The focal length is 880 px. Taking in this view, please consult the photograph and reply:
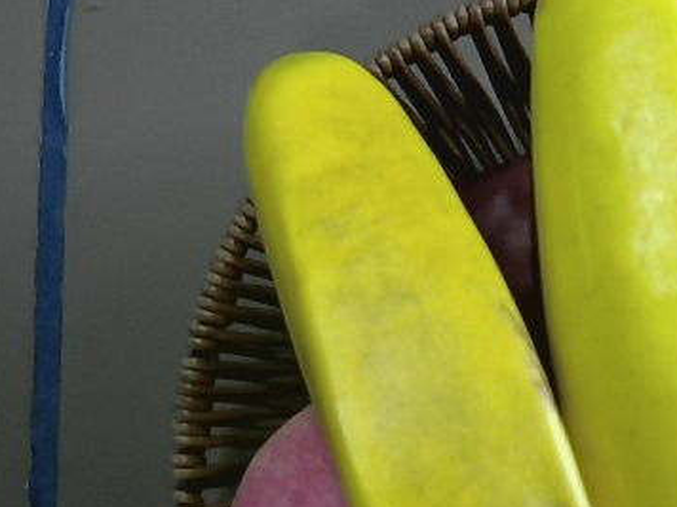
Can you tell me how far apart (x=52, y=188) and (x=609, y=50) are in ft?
0.641

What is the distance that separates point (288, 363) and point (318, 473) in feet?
0.240

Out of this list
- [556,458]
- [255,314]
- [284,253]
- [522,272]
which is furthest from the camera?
[255,314]

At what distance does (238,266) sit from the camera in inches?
8.87

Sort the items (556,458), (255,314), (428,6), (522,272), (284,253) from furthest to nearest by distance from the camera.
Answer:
(428,6) → (255,314) → (522,272) → (284,253) → (556,458)

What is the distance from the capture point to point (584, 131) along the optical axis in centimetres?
15.1

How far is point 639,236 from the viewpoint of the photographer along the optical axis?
142 millimetres

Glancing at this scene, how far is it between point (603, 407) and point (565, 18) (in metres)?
0.072

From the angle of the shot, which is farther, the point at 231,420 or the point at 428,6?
the point at 428,6

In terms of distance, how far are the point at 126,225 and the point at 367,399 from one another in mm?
160

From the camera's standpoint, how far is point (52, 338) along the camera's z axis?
28.6 centimetres

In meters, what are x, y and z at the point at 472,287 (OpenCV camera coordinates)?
(0.023, 0.006, 0.149)

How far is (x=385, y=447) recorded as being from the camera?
13.8cm

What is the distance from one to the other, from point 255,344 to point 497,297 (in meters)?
0.097

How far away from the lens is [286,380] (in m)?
0.238

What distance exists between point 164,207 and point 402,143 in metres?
0.127

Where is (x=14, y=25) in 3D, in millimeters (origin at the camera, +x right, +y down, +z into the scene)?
(-106, -75, 297)

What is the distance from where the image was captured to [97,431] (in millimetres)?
280

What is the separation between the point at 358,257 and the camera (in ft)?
0.505

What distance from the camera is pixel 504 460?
0.134 m

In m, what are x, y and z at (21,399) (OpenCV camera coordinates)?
(-0.100, 0.047, 0.288)

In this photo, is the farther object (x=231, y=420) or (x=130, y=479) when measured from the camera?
(x=130, y=479)

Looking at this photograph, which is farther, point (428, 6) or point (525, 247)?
point (428, 6)
